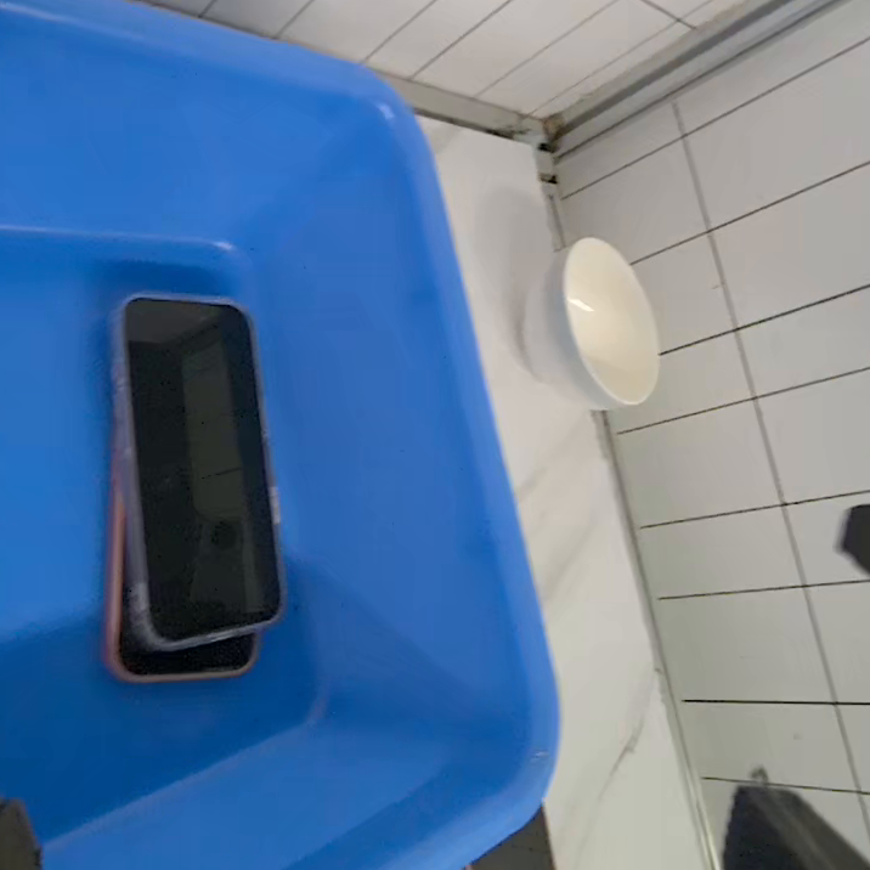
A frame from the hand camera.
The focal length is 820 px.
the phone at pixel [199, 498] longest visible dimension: 0.148 m
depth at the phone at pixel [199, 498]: 0.371 m
